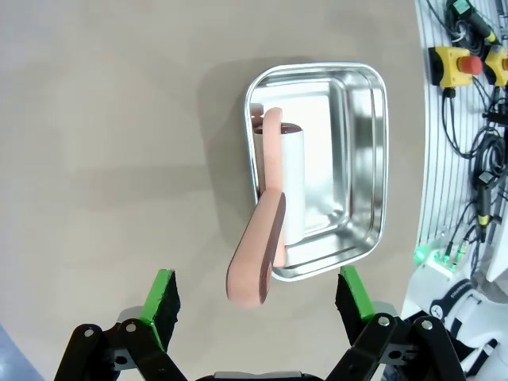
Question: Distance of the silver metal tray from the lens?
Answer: 10.6 in

